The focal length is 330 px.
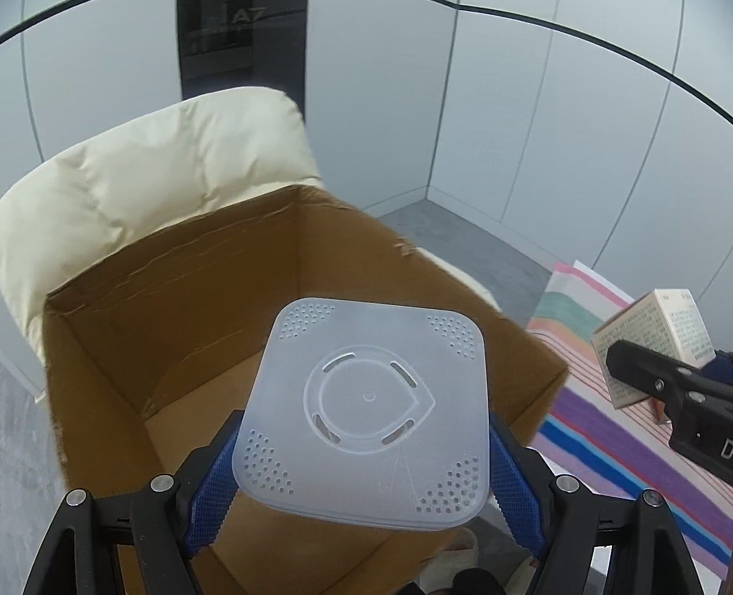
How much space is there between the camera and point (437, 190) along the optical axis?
1614mm

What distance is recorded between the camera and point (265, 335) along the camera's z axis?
419 mm

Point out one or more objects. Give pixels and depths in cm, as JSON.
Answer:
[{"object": "cardboard box", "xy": [160, 315], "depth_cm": 28.8}]

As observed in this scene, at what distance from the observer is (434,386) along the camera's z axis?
0.339 ft

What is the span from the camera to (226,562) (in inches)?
8.91

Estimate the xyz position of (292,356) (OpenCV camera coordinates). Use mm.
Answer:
(-25, 19, 108)

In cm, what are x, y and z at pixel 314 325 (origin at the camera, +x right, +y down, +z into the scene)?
(-1.8, 1.0, 11.5)

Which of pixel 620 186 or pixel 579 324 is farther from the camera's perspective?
pixel 620 186

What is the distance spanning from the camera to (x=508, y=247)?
1.436 meters

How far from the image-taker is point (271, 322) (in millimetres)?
417

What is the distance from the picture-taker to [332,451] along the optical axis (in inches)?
3.55

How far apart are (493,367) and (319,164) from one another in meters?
1.029

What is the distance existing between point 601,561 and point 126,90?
3.794ft

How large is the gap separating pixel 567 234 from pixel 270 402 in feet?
4.718

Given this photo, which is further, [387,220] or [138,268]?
[387,220]

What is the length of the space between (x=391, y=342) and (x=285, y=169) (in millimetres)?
433

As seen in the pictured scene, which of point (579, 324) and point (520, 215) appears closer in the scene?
point (579, 324)

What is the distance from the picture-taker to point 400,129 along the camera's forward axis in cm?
125.0
